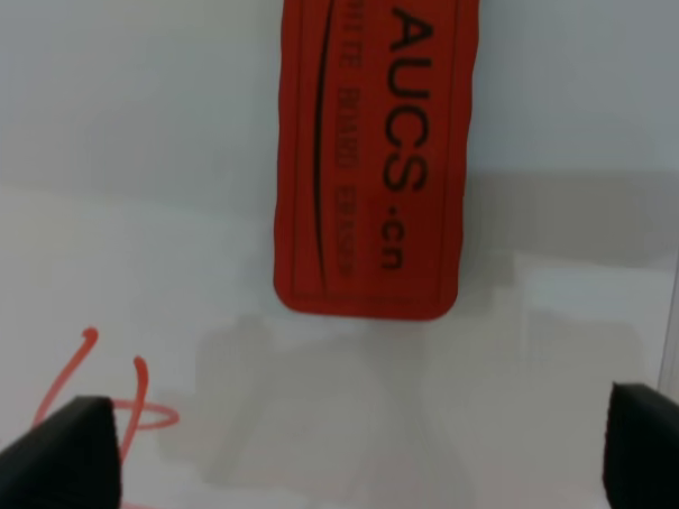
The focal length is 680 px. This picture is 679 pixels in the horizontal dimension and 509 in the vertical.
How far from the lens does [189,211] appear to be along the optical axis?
23.6 centimetres

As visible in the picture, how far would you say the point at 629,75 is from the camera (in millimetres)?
225

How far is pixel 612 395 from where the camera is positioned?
0.231m

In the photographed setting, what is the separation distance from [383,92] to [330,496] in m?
0.145

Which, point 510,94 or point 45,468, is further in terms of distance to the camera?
point 510,94

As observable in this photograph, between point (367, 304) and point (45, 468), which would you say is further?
point (367, 304)

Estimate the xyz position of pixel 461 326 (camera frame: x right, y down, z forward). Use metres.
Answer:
(0.043, 0.025, 0.239)

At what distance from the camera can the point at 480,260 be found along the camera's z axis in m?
0.235

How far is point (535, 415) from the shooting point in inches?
9.56

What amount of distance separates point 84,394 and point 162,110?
10.5cm

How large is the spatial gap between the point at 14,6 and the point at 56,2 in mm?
15

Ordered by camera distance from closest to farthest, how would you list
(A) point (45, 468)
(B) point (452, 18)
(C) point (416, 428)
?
(A) point (45, 468), (B) point (452, 18), (C) point (416, 428)

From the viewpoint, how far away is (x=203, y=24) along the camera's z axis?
0.227 metres

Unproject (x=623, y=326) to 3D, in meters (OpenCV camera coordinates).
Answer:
(0.098, 0.025, 0.237)

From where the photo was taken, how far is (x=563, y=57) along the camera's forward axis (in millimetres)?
225

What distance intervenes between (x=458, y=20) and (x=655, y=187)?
8.9 centimetres

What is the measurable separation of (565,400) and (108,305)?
6.45 inches

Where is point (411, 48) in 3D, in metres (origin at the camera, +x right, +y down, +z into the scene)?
(0.021, -0.061, 0.203)

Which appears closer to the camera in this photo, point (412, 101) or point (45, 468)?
point (45, 468)

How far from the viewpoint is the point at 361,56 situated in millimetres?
204

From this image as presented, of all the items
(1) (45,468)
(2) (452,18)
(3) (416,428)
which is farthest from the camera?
(3) (416,428)

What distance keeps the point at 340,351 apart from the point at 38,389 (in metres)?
0.109

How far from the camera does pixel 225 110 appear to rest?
23.1cm
